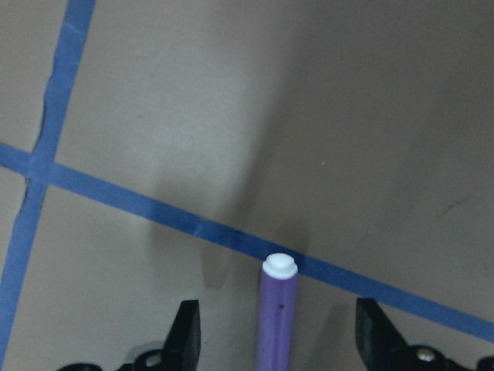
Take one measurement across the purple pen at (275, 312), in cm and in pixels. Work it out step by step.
Actual size ≈ 1.5 cm
Endpoints: (259, 311), (292, 313)
Size in the image = √((292 − 259)² + (313 − 311)²) = 33 px
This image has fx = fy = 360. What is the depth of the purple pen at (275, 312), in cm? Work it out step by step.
Depth = focal length × actual size / size in the image = 360 × 1.5 / 33 = 16.4 cm
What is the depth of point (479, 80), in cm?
14.3
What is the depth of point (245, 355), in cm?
17.8
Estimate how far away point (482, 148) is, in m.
0.151
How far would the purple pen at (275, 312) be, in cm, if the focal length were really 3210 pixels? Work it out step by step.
Depth = focal length × actual size / size in the image = 3210 × 1.5 / 33 = 145.9 cm
